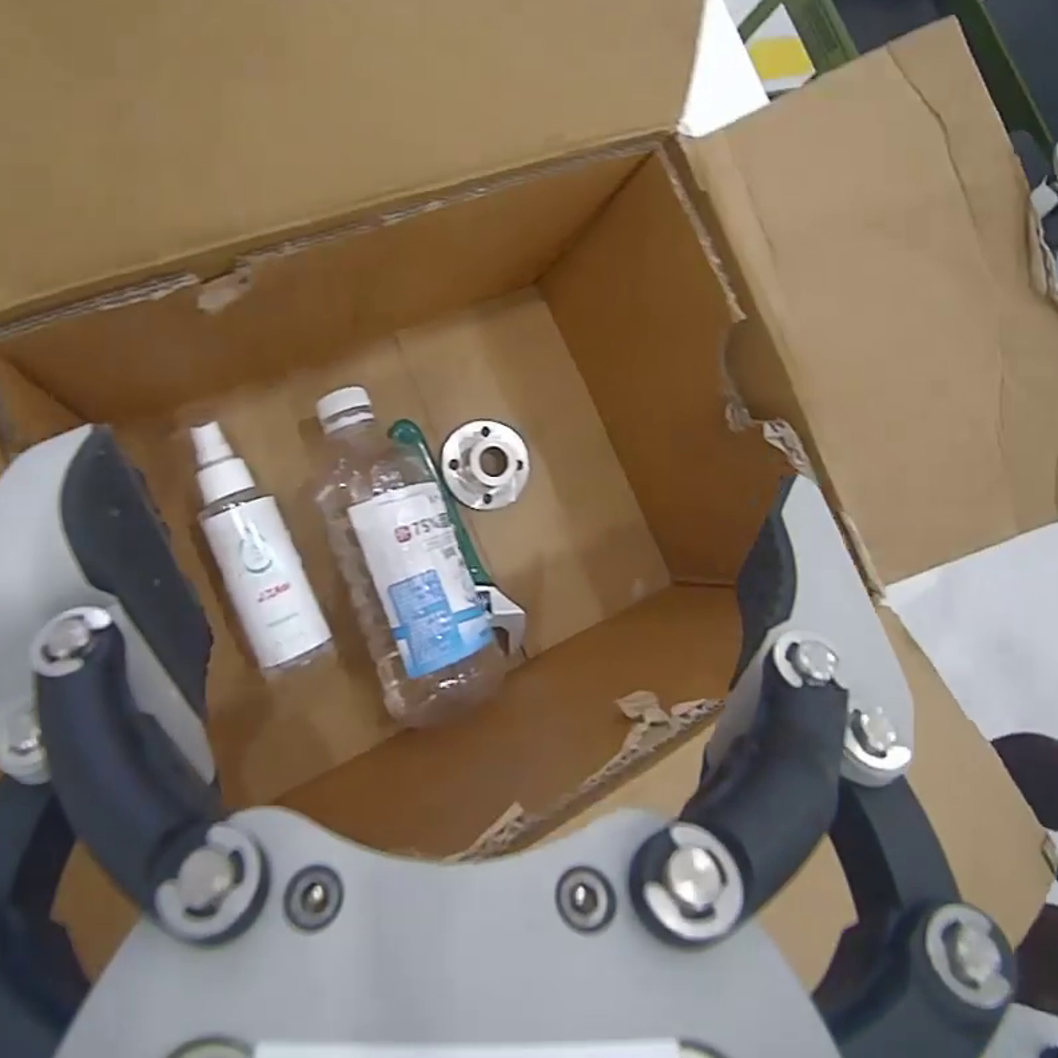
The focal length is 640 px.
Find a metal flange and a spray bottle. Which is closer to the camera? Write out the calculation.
Metal flange: pixel (489, 460), depth ≈ 40.1 cm
Spray bottle: pixel (250, 572), depth ≈ 32.3 cm
Comparison: 32.3 < 40.1
Closer to the camera: spray bottle
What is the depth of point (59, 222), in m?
0.201
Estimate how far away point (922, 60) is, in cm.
26.7
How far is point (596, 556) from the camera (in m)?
0.415
